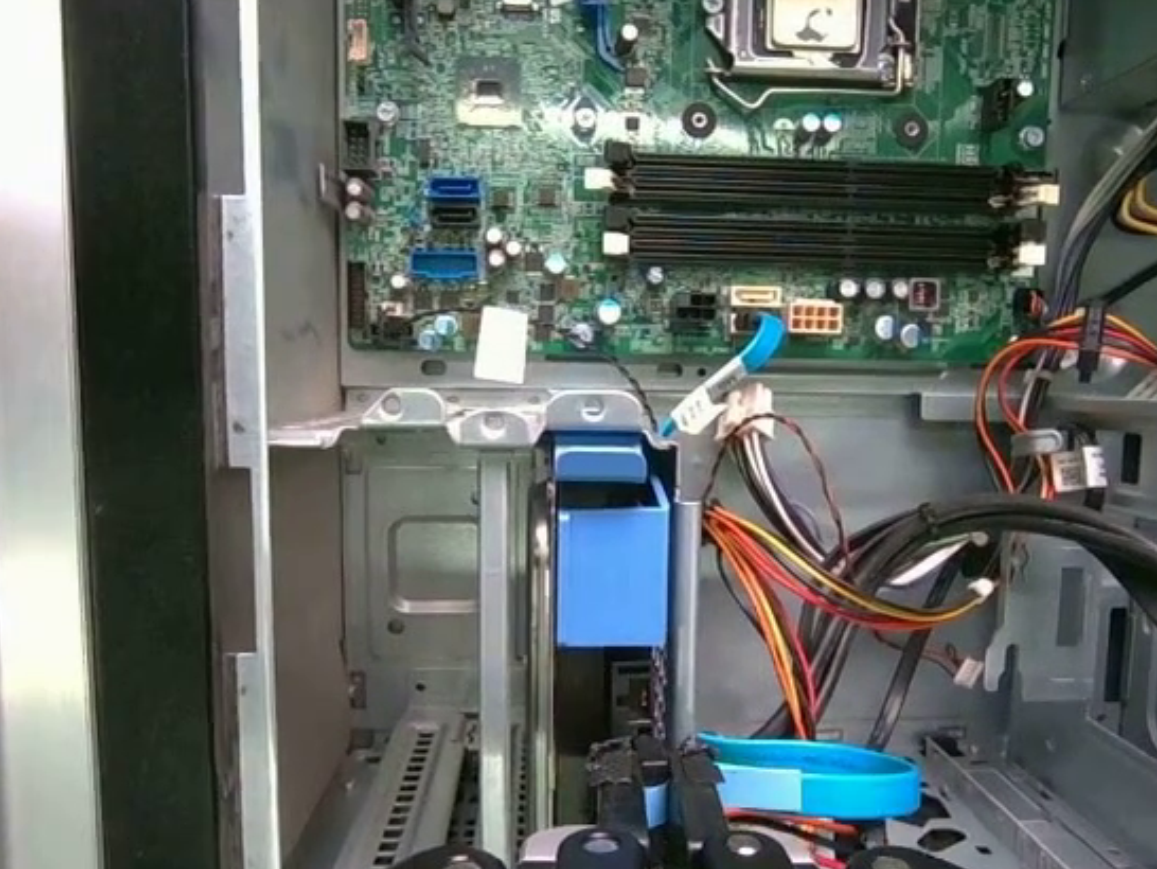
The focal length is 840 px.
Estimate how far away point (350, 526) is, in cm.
30.9
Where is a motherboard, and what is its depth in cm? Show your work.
Location: (643, 145)
Endpoints: (342, 147), (1043, 154)
Span in pixels = sqrt((1043 - 342)^2 + (154 - 147)^2) = 701 px
Physical span ≈ 24.6 cm
Distance from the camera = focal length * physical span / span in pixels = 840 * 24.6 / 701 = 29.5 cm
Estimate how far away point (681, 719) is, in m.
0.173
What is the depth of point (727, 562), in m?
0.264
